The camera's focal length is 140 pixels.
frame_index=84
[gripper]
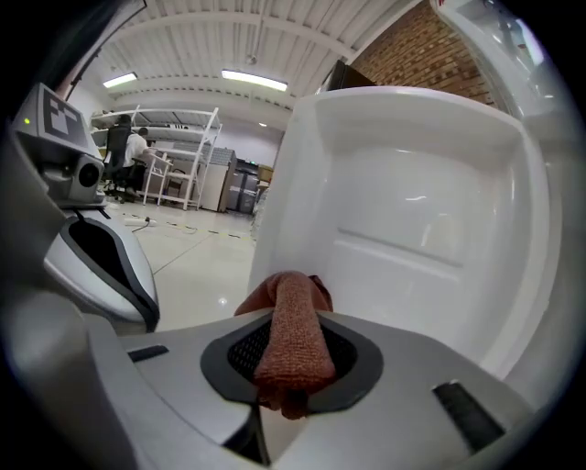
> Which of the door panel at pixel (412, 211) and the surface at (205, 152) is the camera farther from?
surface at (205, 152)
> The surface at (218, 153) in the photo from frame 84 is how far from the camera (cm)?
242.4
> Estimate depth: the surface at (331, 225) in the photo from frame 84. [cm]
15.1
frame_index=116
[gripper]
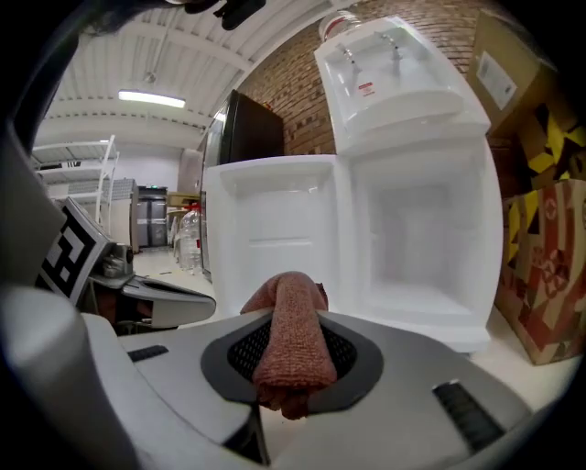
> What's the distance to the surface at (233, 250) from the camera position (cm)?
29.1
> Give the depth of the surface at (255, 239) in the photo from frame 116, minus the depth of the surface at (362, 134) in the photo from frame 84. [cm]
17.0
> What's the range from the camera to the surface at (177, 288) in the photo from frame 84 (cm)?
25.9
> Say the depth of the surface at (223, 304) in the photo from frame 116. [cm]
27.5
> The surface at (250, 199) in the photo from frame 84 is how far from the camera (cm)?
366.1
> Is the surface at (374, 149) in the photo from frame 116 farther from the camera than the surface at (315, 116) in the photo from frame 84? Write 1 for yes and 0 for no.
1
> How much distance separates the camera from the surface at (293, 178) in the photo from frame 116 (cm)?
29.1
